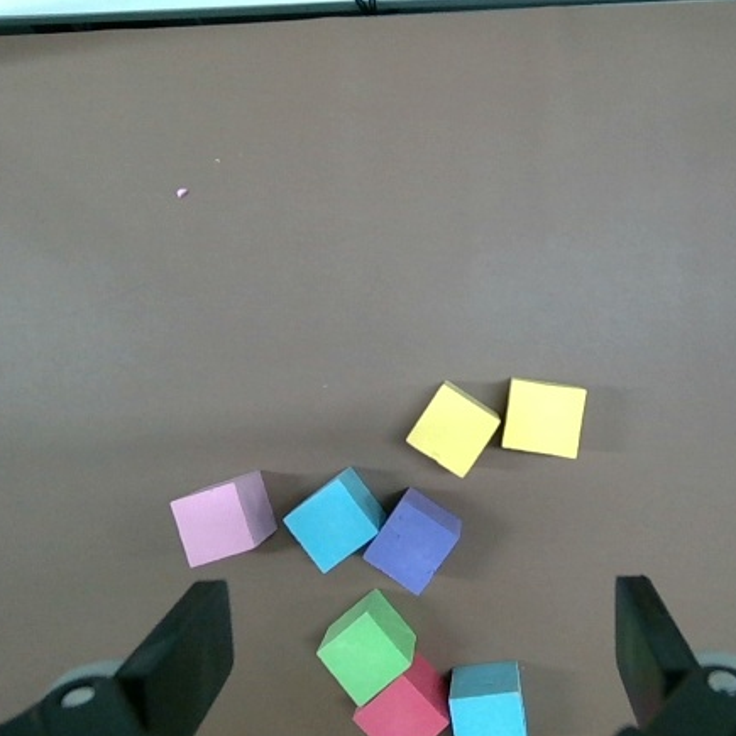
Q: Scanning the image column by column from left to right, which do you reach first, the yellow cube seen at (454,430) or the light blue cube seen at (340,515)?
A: The light blue cube.
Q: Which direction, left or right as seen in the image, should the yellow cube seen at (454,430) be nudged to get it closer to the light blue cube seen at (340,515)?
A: Left.
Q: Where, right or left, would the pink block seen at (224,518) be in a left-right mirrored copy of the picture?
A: Right.
